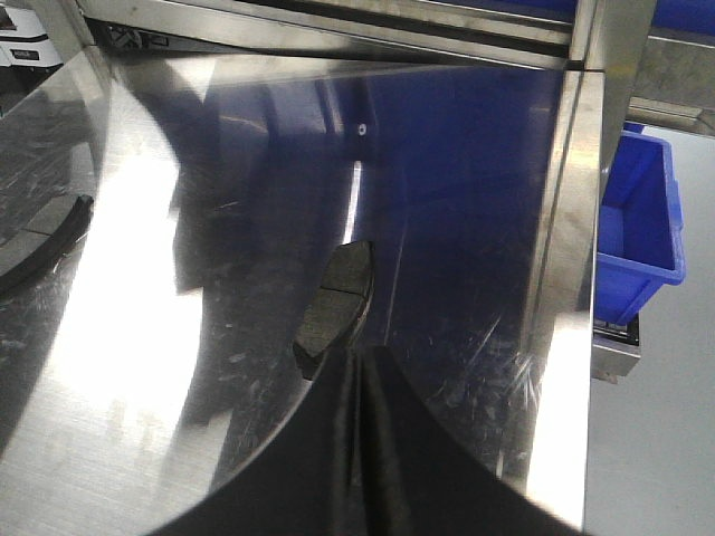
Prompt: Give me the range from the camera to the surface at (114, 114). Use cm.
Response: 57.8

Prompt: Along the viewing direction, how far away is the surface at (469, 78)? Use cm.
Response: 54.7

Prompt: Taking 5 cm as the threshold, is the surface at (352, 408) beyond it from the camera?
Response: Yes.

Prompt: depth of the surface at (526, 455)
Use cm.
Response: 29.5

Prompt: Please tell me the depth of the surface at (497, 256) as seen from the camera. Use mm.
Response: 389

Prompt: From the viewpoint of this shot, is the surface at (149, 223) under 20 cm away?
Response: No.

